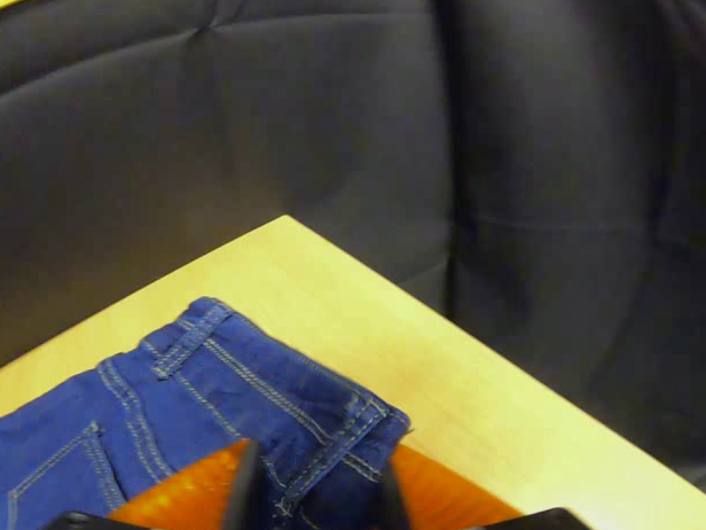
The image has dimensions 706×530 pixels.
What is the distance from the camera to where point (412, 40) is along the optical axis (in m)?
0.348

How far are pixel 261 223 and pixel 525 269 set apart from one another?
1.153 ft

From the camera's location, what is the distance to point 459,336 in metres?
0.224

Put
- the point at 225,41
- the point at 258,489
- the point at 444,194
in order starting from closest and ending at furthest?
the point at 258,489
the point at 225,41
the point at 444,194

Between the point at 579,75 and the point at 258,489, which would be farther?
the point at 579,75

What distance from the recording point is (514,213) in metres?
0.444

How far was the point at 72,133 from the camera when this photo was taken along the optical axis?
0.208 m

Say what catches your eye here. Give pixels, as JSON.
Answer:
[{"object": "waist", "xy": [276, 392]}]

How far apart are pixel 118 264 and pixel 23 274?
0.097m

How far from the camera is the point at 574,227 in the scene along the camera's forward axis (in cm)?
40.0

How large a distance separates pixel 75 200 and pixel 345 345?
0.254m

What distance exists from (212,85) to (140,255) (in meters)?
0.188

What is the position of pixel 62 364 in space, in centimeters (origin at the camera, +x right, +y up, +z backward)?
(-26.3, -10.2, -24.7)

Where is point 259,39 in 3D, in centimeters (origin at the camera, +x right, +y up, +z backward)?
(-7.4, 22.7, -26.0)

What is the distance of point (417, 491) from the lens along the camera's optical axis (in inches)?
3.65

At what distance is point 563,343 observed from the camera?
1.560 ft

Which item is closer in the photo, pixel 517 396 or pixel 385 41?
pixel 517 396

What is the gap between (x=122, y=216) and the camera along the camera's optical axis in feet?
0.890
